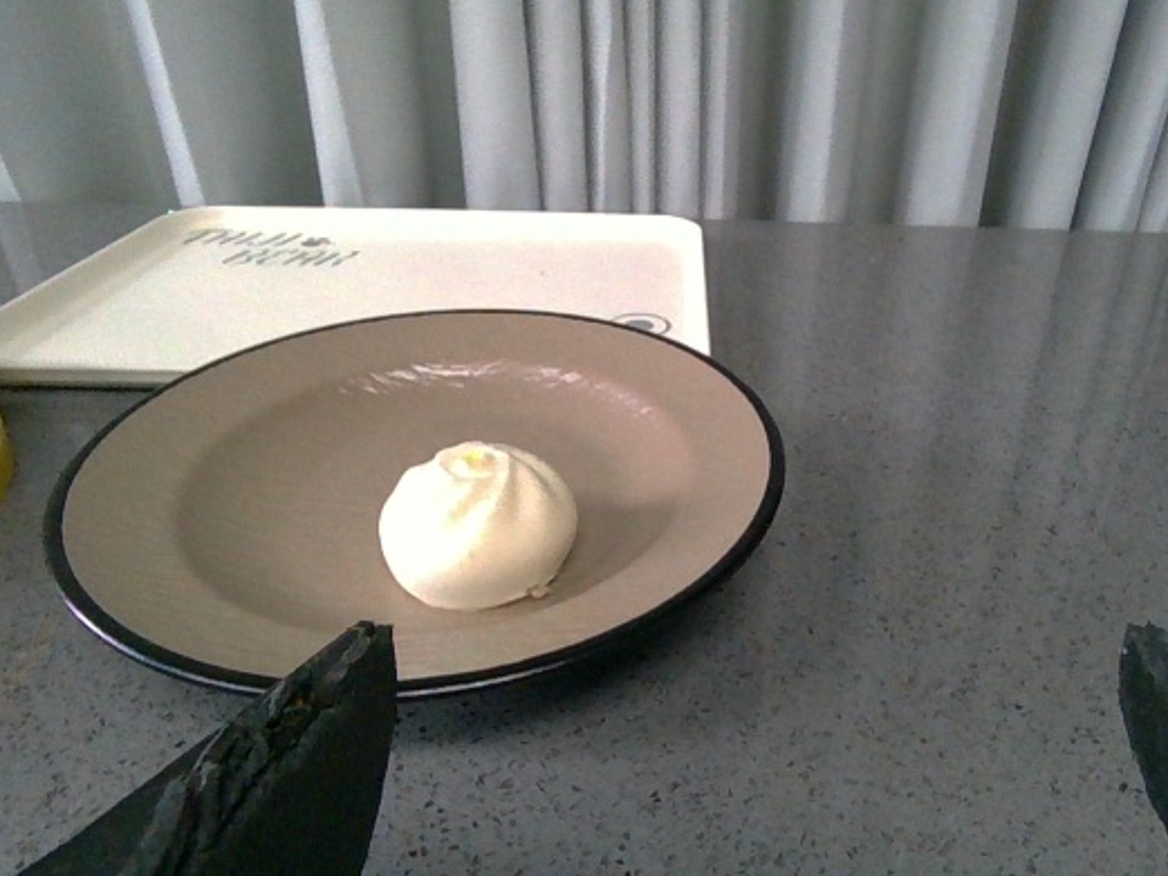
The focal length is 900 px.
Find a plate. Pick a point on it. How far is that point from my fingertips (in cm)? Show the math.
Where the fingertips would meet: at (737, 650), depth: about 10.0 cm
Plate: at (209, 529), depth: about 28.0 cm
Forward = object depth - fingertip depth = 28.0 - 10.0 = 18.0 cm
Right of the fingertips: about -15.2 cm
Down from the fingertips: about 0.3 cm
Straight-line distance = sqrt(forward^2 + right^2 + down^2) = sqrt(18.0^2 + (-15.2)^2 + 0.3^2) = 23.6 cm
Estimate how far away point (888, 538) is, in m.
0.336
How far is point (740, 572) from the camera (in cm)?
31.6
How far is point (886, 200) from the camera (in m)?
0.732
